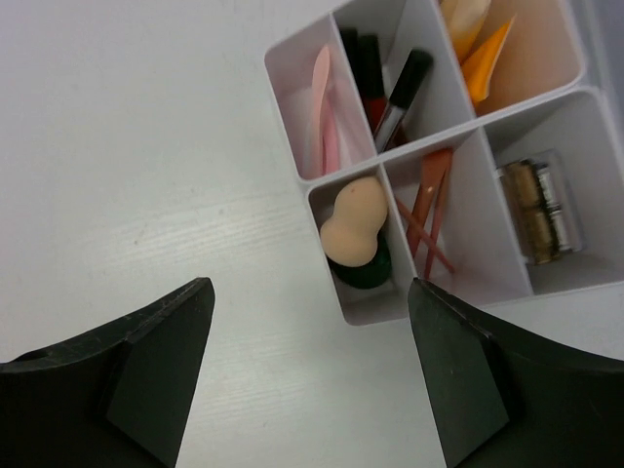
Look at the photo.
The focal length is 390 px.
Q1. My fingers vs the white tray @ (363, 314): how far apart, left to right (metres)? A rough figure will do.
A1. For the white tray @ (363, 314): 0.04 metres to the right.

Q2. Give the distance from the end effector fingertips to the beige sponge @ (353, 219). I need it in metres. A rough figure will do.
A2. 0.09 metres away.

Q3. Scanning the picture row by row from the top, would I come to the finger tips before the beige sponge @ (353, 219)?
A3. No.

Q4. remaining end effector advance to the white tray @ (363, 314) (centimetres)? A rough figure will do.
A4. Something like 5 centimetres.

